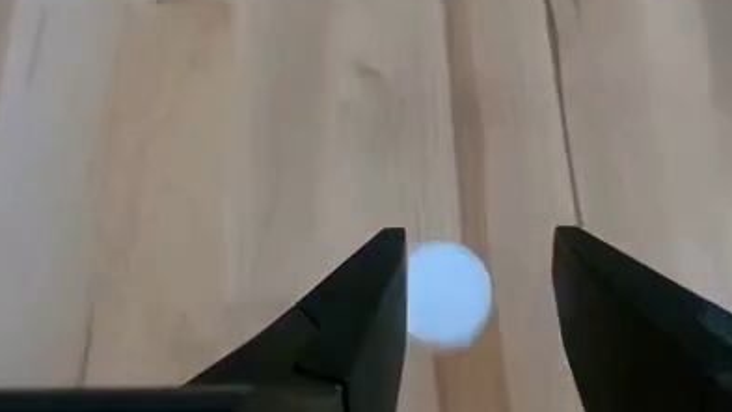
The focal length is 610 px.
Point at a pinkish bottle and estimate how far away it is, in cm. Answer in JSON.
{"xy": [447, 289], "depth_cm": 16.0}
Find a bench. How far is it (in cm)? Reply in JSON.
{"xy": [216, 105], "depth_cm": 23.7}
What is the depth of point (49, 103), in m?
0.234
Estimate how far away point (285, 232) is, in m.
0.222
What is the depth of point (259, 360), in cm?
6.2
